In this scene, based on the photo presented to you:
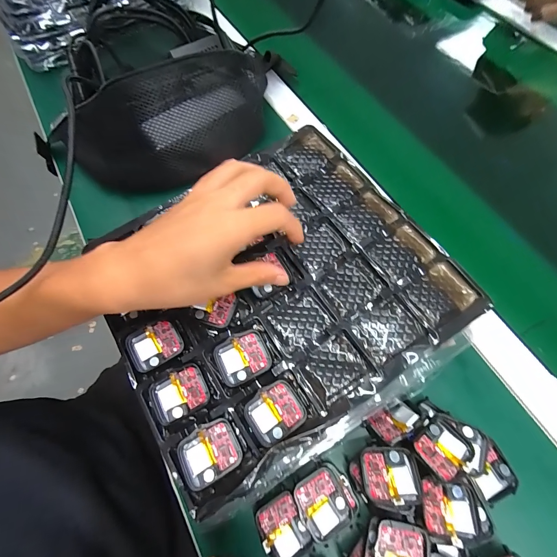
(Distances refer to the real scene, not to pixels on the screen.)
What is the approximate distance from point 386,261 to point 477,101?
0.97 meters

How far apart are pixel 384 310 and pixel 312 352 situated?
0.07 m

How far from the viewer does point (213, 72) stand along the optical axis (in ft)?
1.12

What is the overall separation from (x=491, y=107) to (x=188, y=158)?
101.5 cm

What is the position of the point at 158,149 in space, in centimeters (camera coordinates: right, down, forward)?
(-13.3, -14.2, 34.1)

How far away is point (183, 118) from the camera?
34.6cm

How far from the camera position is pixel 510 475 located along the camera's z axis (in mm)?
248

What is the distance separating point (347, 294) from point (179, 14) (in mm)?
402

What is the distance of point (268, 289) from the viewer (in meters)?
0.28

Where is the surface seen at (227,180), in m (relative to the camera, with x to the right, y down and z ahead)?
(-0.039, -0.074, 0.233)

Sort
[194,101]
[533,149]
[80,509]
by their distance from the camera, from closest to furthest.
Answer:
[80,509] < [194,101] < [533,149]

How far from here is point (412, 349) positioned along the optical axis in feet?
0.81

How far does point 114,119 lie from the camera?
33.7cm

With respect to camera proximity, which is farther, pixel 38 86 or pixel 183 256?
pixel 38 86

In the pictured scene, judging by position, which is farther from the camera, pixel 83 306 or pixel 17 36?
pixel 17 36

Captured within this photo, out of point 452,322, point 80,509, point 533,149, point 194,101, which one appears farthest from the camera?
point 533,149

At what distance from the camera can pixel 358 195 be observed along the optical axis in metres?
0.31

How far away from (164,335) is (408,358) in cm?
20.3

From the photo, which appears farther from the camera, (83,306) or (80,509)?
(80,509)

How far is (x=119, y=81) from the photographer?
0.31 metres

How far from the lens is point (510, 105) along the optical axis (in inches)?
35.62

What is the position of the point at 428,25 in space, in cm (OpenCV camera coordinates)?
(33.0, -55.6, 67.6)

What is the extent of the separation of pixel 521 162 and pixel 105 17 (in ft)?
3.96
